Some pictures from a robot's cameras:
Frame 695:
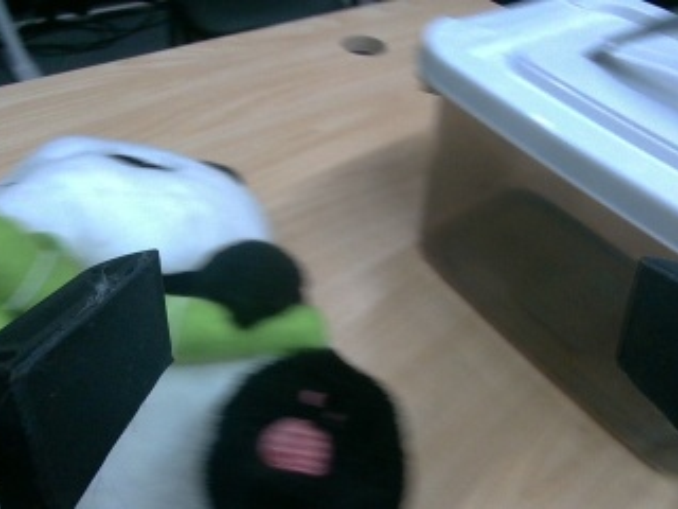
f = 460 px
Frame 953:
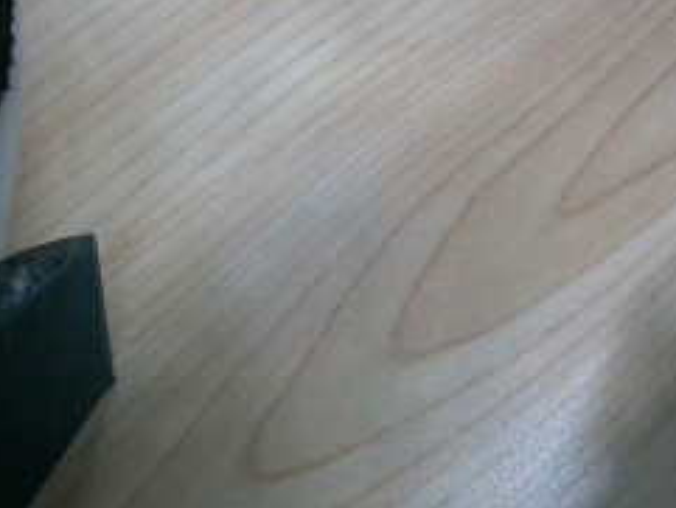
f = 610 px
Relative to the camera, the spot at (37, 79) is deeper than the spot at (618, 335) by 2cm.
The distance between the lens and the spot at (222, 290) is 10cm.
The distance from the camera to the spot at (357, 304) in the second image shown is 10cm.
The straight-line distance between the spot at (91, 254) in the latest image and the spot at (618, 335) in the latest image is 8cm.
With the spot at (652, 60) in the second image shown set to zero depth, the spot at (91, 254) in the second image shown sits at -4cm.
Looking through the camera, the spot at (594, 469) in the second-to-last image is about 21cm away.
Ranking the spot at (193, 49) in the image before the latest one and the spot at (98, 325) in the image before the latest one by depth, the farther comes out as the spot at (193, 49) in the image before the latest one.
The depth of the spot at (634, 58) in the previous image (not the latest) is 21cm.
